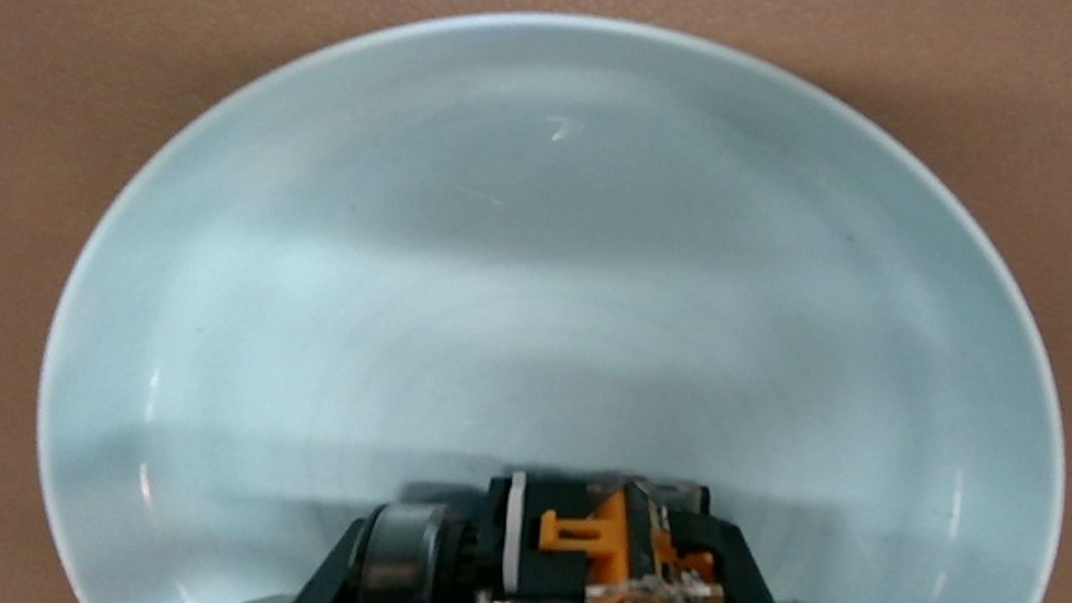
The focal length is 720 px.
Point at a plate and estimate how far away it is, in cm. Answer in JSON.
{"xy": [460, 252], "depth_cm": 13.3}
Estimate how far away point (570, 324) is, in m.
0.137
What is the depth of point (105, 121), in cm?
12.9
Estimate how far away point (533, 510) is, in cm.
13.3
